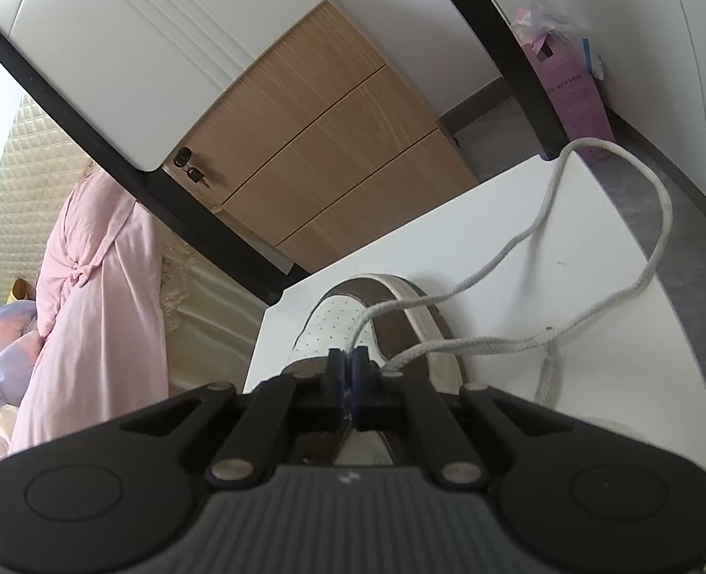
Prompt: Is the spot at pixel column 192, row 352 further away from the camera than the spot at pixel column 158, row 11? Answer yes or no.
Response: yes

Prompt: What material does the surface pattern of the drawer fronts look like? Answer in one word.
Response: Wood

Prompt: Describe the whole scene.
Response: A black gripper reaches over a white tabletop where a shoe sits with a long lace looping out to the right. Behind the table is a cabinet with drawers and keys hanging from its lock. On the left, some clothing and fabric are draped over what looks like a bed, and a bag or box stands on the grey floor at the upper right.

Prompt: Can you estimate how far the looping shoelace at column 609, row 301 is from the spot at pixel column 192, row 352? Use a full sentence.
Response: As the crow flies, the spot at pixel column 192, row 352 to the looping shoelace at column 609, row 301 is 0.630m.

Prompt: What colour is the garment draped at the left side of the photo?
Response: The garment is light pink.

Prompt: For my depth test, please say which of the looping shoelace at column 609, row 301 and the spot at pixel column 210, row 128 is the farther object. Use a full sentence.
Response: Out of the looping shoelace at column 609, row 301 and the spot at pixel column 210, row 128, the one further from the camera is the spot at pixel column 210, row 128.

